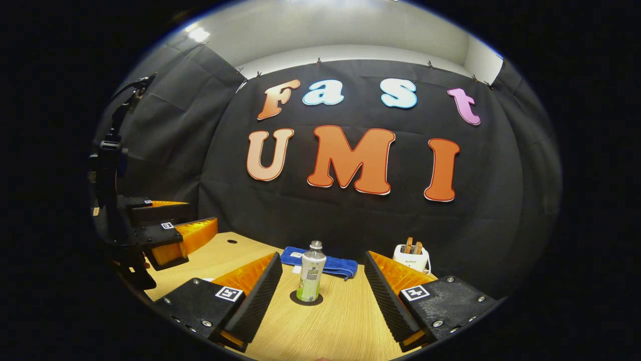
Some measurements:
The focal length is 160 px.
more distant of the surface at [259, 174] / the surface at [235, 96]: the surface at [235, 96]
